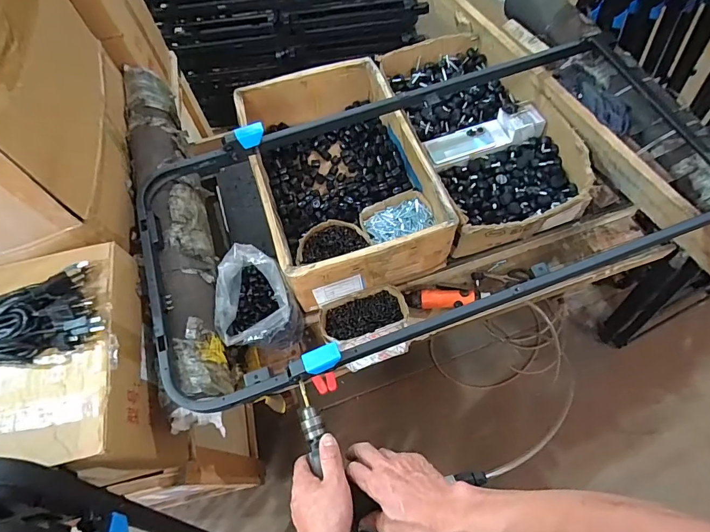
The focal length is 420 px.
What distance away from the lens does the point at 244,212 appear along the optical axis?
1.088m

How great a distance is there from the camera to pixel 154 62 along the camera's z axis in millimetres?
1182

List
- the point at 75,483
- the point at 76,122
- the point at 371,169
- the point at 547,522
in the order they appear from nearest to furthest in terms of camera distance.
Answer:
the point at 547,522 → the point at 75,483 → the point at 76,122 → the point at 371,169

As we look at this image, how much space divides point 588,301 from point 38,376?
1668mm

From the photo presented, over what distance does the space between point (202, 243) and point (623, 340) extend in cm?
142.2

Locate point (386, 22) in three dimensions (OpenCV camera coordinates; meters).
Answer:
(0.124, -0.929, 1.585)

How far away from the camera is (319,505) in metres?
0.507

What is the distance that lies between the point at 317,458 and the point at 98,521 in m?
0.320

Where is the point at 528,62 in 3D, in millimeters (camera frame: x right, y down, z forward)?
(415, -484, 974)

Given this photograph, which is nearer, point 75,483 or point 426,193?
point 75,483

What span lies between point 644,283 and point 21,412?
59.59 inches

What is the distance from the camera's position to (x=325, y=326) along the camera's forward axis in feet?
2.844

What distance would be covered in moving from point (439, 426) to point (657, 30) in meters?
1.416

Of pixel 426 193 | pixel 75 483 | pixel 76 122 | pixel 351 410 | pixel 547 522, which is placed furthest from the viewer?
pixel 351 410

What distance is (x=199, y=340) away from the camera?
71.4cm

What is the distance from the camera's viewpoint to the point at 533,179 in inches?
37.72

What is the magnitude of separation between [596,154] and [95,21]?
1.163 metres

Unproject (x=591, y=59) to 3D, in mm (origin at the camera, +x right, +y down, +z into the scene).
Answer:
(562, -489, 963)

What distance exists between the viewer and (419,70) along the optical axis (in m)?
1.142

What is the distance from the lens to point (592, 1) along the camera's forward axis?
1064 mm

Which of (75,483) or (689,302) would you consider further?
(689,302)

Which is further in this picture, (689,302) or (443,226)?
(689,302)

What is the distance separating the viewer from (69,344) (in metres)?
0.632
